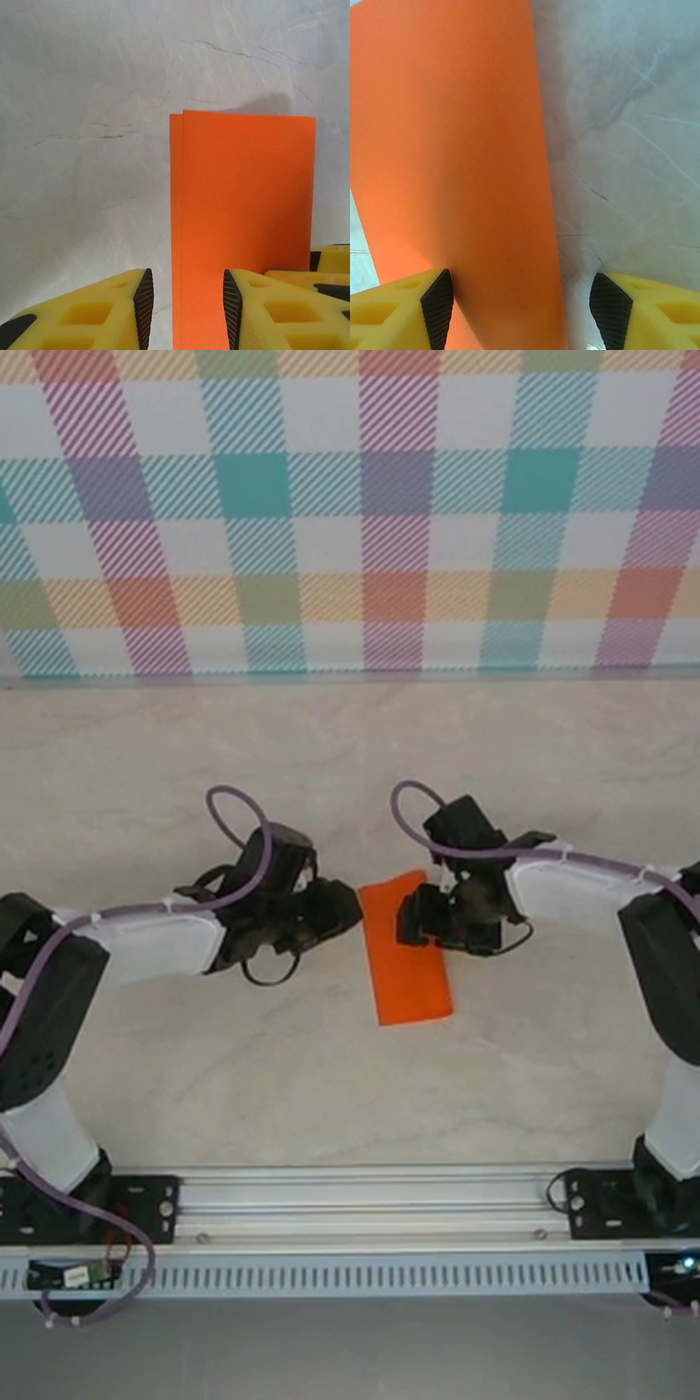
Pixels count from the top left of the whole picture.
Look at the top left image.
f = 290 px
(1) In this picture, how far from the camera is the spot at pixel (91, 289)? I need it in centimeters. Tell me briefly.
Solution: The distance between the lens and the spot at pixel (91, 289) is 8 cm.
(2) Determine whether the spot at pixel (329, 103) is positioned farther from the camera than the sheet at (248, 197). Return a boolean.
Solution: true
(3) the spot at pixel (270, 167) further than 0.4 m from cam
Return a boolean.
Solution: false
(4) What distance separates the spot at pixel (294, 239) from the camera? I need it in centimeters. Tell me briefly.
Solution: The range from the camera to the spot at pixel (294, 239) is 17 cm.
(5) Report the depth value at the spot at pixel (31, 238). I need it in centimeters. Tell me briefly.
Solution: The spot at pixel (31, 238) lies at roughly 10 cm from the camera.
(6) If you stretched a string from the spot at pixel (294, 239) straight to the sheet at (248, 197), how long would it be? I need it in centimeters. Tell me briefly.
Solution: The 3D distance between the spot at pixel (294, 239) and the sheet at (248, 197) comes to 5 cm.
